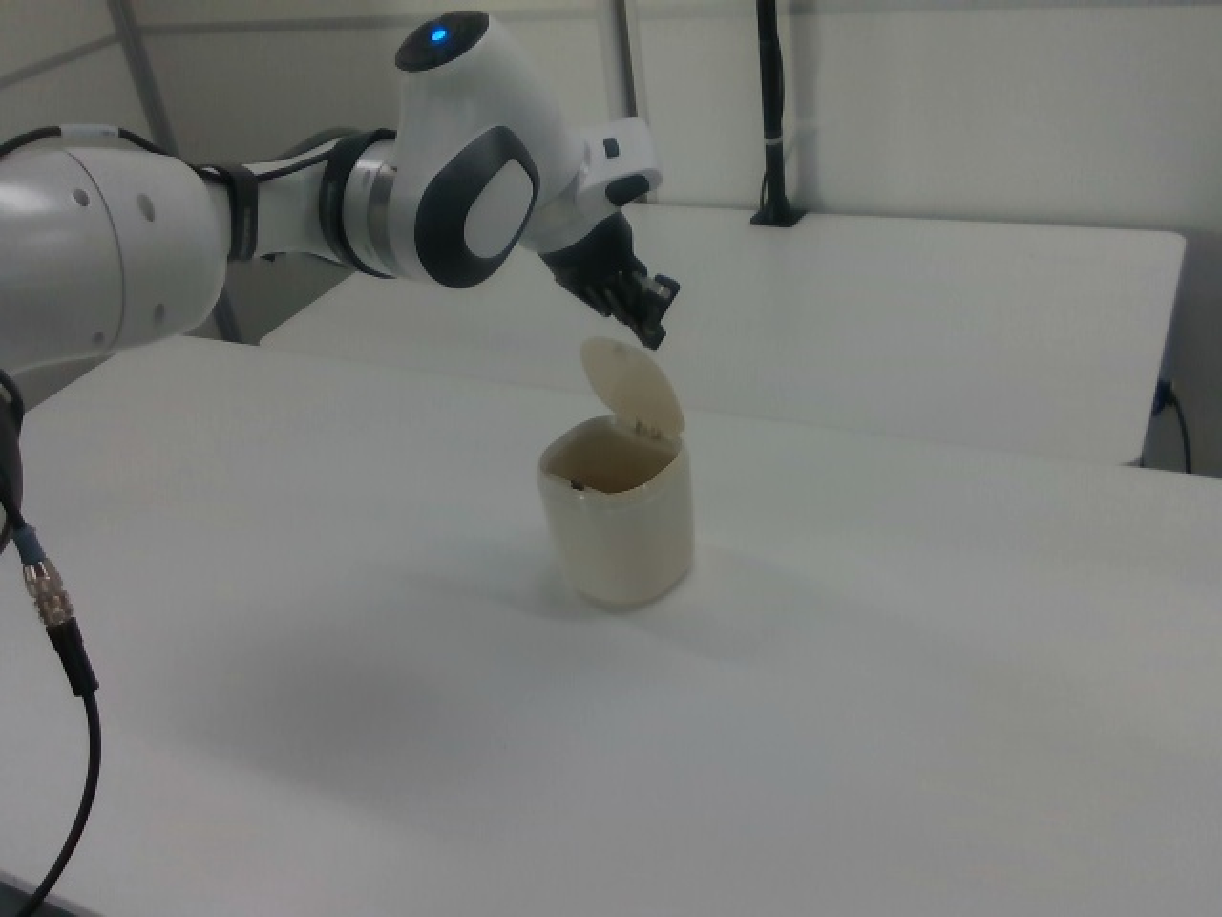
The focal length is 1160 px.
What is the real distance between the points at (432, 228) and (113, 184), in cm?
21.9
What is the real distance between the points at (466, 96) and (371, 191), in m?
0.091
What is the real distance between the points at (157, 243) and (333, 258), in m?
0.248
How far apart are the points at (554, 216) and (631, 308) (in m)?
0.148
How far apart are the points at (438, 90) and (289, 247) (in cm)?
15.8
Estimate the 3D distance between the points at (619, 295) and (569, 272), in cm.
6.1
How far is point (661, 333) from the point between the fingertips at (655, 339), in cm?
1.7
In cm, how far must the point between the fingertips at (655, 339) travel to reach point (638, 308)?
4.9
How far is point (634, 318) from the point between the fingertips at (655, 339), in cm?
5.7
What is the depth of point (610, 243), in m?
0.911
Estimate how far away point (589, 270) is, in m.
0.918
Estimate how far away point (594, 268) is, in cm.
91.8
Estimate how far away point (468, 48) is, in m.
0.757
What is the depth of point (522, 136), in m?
0.802
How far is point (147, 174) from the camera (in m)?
0.607
